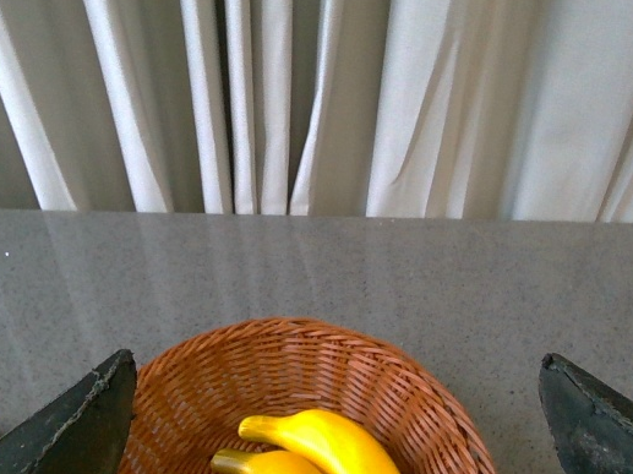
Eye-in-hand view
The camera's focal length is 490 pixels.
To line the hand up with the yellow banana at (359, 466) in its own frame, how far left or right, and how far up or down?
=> right by 0.027 m / down by 0.171 m
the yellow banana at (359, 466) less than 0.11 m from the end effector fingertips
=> no
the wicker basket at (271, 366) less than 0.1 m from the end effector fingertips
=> no
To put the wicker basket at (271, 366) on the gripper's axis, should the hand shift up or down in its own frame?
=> down
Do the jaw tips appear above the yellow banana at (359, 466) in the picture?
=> yes
